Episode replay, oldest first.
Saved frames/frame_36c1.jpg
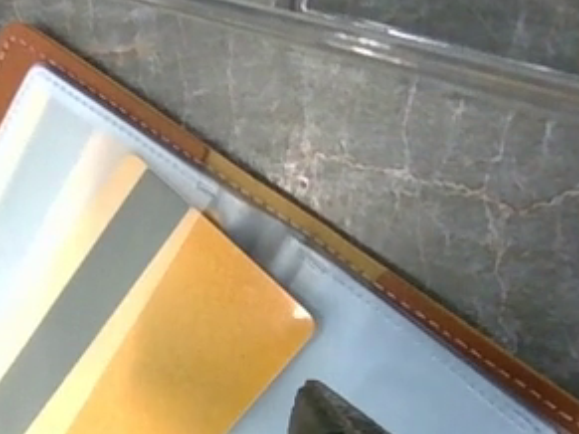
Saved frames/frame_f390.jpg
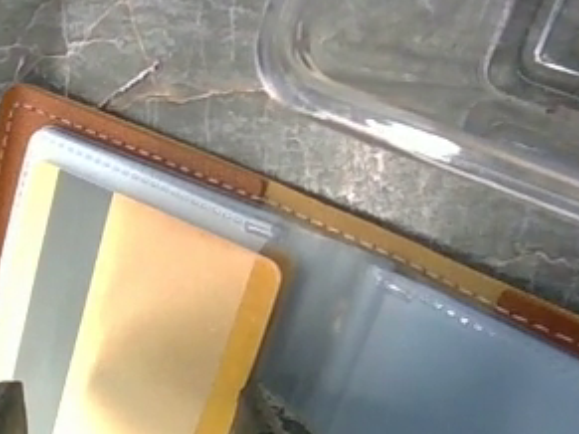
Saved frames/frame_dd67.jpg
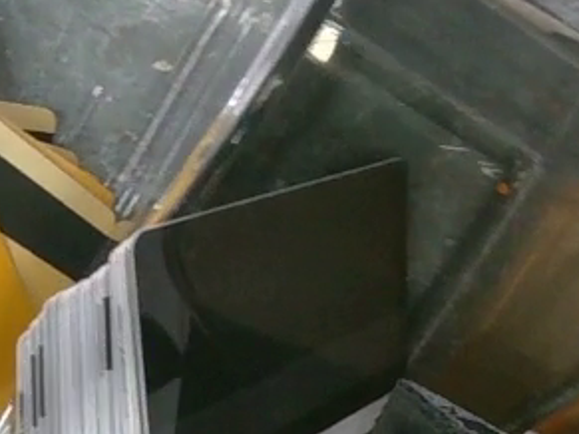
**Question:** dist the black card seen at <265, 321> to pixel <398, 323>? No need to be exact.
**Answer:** approximately 5 cm

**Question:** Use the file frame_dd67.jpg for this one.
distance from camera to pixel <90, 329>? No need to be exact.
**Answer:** approximately 14 cm

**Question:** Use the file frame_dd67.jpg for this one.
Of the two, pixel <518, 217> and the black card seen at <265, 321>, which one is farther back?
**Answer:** pixel <518, 217>

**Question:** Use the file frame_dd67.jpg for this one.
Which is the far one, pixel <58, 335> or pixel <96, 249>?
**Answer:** pixel <96, 249>

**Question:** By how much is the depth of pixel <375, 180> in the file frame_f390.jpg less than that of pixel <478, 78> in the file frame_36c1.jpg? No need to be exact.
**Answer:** 2 cm

